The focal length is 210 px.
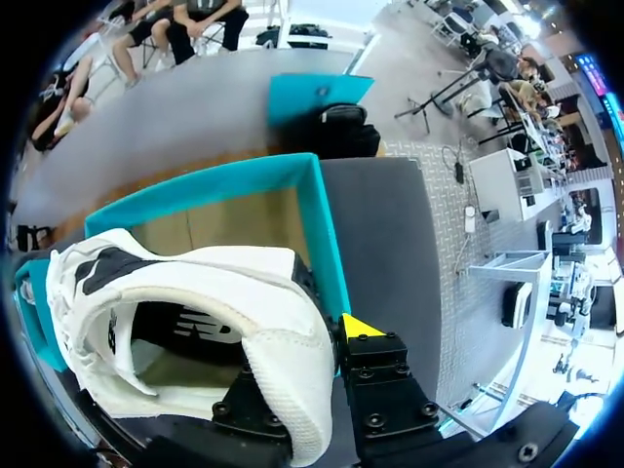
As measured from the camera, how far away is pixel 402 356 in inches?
2.89

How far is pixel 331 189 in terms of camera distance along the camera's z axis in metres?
0.398

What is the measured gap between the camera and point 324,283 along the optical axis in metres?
0.317

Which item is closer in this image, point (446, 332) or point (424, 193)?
point (424, 193)

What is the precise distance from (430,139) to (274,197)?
1.726 m

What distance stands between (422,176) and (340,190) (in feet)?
0.773

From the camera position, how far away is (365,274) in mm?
412

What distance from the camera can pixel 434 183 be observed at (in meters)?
1.469

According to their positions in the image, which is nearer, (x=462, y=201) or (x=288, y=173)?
(x=288, y=173)

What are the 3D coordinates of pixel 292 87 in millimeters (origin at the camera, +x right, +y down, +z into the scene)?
(-131, -587, 623)

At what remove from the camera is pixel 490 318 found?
173.4cm

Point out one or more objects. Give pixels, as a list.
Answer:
- white shoe (196,283)

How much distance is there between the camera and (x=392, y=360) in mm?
73

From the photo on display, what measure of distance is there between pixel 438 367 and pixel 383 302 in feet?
1.159

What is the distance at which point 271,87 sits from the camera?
0.586 m

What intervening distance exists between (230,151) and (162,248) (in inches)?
35.17

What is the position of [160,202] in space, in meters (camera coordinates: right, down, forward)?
(-0.246, -0.056, 0.228)
